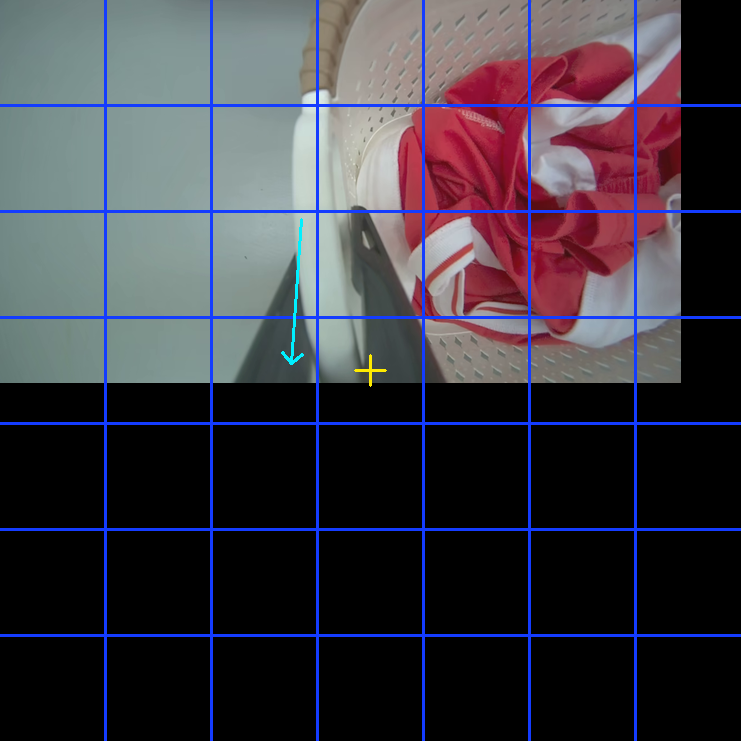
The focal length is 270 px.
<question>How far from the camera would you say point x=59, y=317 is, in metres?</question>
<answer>0.220 m or so.</answer>
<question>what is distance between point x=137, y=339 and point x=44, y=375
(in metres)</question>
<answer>Close to 0.095 m.</answer>
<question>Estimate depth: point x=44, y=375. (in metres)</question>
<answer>0.211 m.</answer>
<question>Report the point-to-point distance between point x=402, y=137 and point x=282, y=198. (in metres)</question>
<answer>My estimate is 0.118 m.</answer>
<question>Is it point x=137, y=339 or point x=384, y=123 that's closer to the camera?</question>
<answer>That's point x=384, y=123.</answer>
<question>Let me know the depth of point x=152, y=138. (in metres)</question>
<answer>Approximately 0.237 m.</answer>
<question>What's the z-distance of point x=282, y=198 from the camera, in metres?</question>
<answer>It's roughly 0.233 m from the lens.</answer>
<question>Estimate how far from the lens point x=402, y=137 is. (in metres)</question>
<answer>Somewhere near 0.161 m.</answer>
